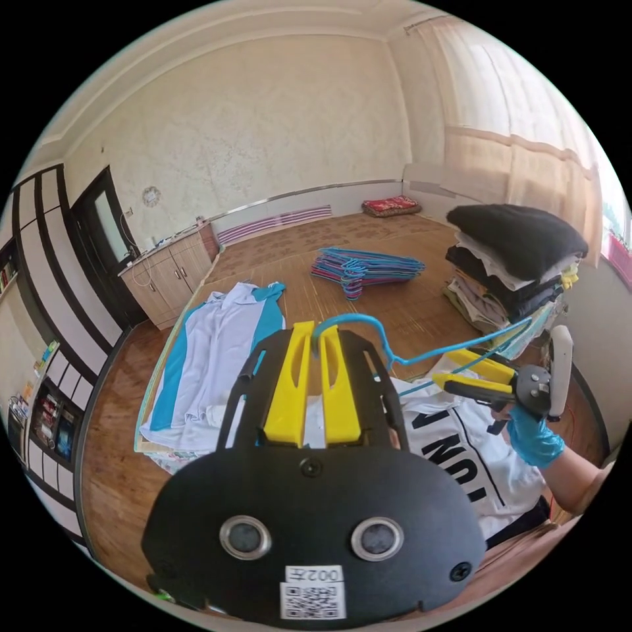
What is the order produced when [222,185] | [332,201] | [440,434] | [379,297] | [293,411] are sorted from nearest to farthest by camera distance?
[293,411] → [440,434] → [379,297] → [222,185] → [332,201]

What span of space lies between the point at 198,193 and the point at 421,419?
233.4cm

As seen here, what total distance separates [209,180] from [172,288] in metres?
1.149

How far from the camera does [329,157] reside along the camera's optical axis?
1466 millimetres

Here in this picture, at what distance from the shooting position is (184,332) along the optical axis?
701 mm

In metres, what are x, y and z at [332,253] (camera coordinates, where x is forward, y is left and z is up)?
(0.782, -0.063, 0.294)

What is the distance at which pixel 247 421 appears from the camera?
62 mm

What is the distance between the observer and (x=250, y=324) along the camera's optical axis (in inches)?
26.52

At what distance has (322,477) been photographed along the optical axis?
4.2 cm

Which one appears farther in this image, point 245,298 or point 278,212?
point 278,212

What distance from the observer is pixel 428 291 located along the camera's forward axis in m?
0.658

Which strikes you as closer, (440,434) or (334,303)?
(440,434)

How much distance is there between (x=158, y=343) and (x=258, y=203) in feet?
6.077

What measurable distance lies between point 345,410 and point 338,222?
1.867 meters

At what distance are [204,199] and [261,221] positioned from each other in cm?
66.7

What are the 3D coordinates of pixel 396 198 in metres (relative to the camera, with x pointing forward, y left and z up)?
(1.738, -0.890, 1.384)

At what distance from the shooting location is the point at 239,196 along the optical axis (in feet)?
5.038

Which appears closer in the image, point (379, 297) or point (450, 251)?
point (450, 251)

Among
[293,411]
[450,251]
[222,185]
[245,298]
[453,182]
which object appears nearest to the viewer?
[293,411]

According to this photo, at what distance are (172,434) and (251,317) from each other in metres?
0.499

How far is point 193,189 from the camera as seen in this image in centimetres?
135.1

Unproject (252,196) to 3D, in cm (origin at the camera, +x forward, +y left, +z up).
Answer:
(157.1, 66.8, 125.4)

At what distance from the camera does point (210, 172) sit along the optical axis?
130.0cm
